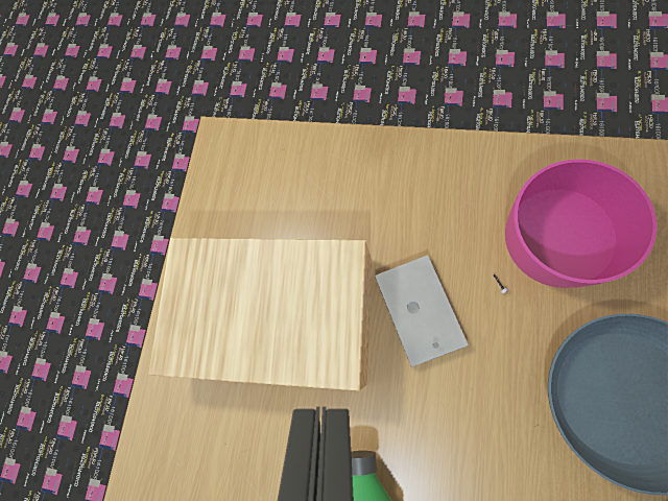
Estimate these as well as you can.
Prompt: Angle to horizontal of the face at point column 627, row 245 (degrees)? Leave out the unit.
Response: 84

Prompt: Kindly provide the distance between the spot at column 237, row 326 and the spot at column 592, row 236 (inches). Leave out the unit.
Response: 14

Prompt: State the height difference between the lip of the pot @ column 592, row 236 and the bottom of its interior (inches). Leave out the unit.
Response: 2

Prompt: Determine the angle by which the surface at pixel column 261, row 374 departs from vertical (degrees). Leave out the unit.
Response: 90

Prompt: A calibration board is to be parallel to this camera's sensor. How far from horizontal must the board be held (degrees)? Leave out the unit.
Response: 17

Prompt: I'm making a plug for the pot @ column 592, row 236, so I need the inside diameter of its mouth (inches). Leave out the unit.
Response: 4

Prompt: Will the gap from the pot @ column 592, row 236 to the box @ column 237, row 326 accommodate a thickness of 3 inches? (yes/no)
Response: yes

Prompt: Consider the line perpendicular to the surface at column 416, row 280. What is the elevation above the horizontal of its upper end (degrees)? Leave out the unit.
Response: 90

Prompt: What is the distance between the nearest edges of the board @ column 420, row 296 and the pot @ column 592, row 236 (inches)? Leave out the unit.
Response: 3

